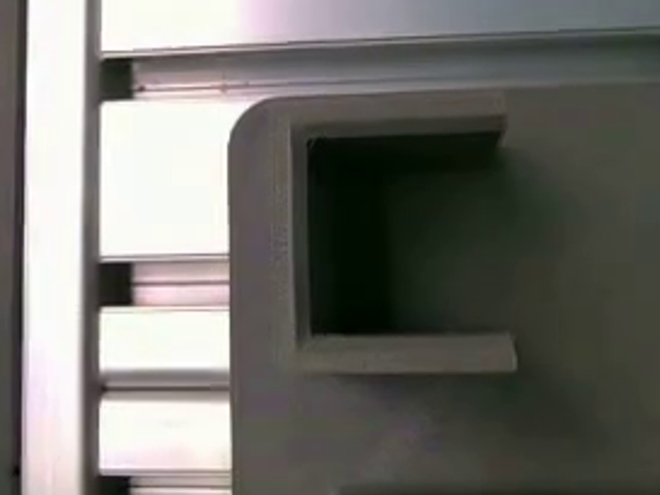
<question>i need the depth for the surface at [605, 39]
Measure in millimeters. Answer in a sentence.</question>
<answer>That's 175 mm.</answer>
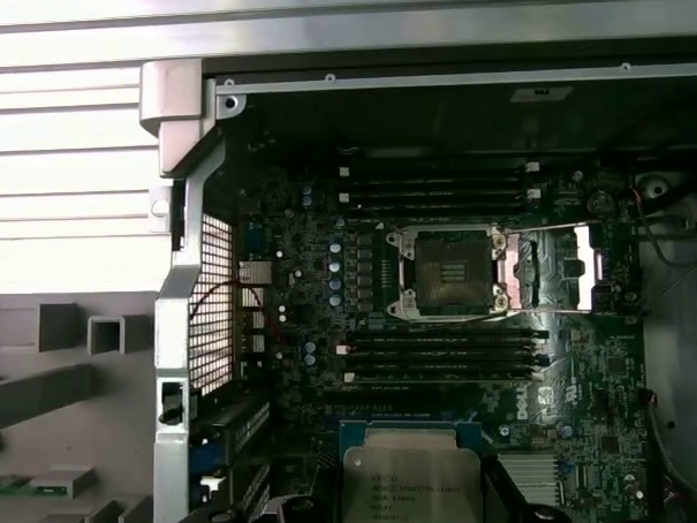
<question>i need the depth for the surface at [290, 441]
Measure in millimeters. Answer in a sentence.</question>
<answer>That's 310 mm.</answer>
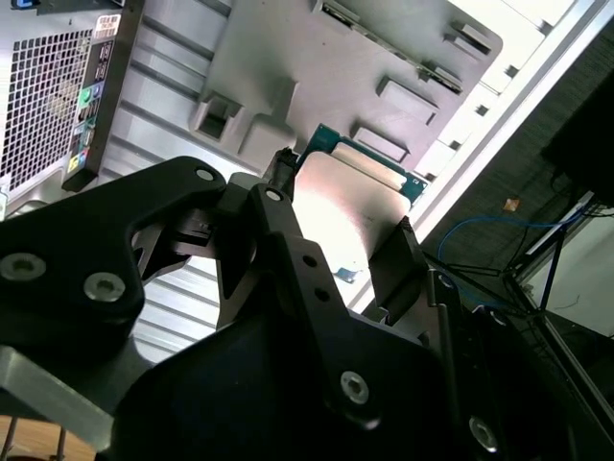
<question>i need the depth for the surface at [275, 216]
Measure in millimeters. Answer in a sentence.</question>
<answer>That's 105 mm.</answer>
